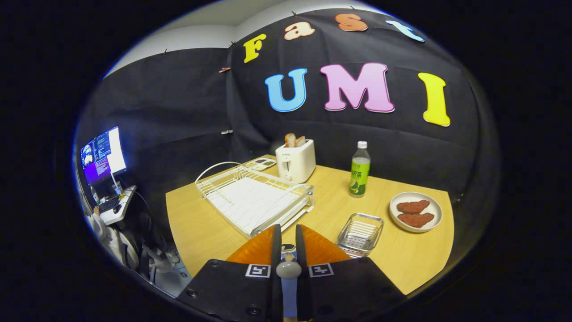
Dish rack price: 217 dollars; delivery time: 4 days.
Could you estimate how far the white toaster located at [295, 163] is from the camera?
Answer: 55.8 centimeters
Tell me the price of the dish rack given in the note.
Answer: The dish rack's price is 217 dollars.
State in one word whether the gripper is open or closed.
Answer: Open
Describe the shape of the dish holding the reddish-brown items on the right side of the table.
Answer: The dish is round.
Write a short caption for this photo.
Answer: Gripper facing a table with a toaster and bottle
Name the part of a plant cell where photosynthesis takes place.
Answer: Photosynthesis takes place in the chloroplasts.
